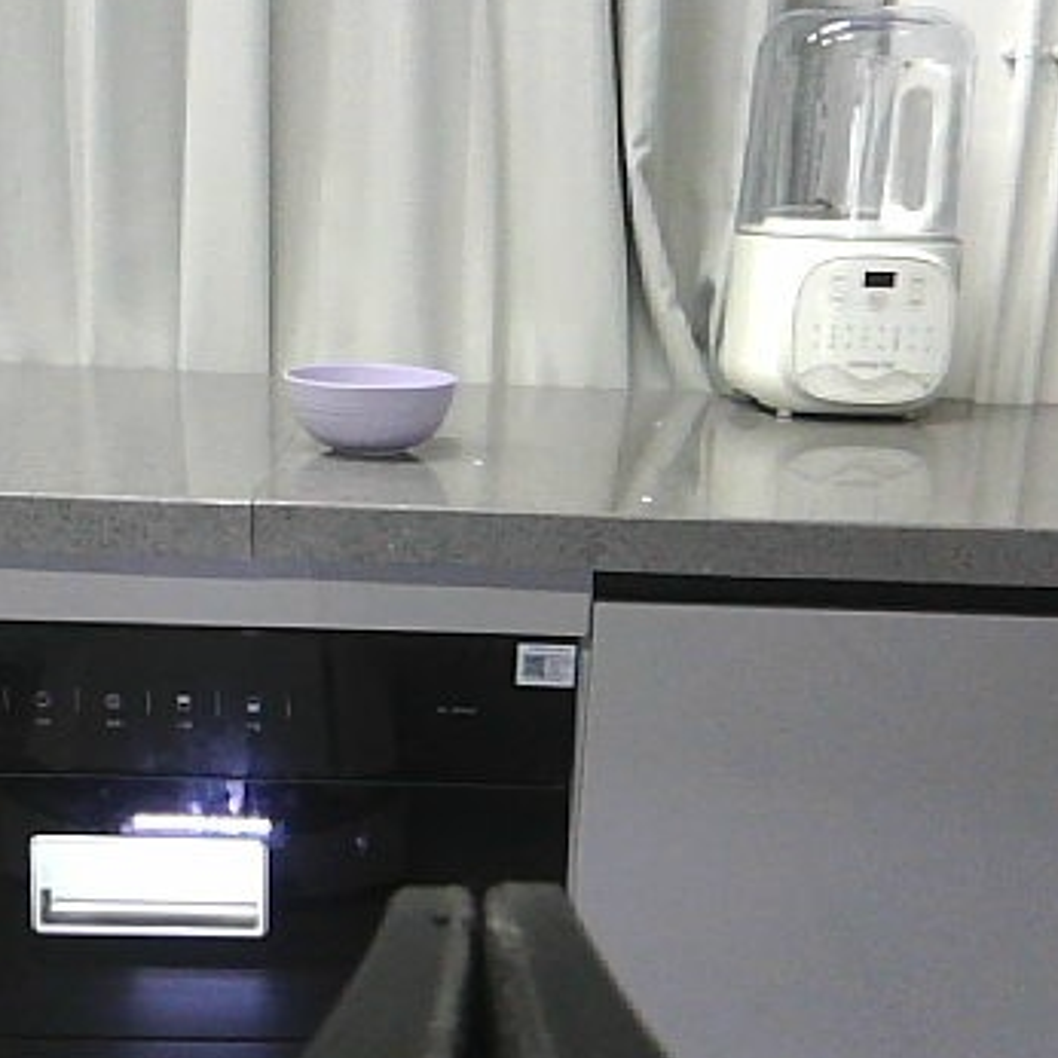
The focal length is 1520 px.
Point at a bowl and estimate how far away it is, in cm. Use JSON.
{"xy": [374, 408], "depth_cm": 111.0}
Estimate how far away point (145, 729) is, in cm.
104.3
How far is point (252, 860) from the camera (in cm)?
107.5
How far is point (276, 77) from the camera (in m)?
1.533
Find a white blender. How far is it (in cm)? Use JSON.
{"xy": [836, 316], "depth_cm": 138.1}
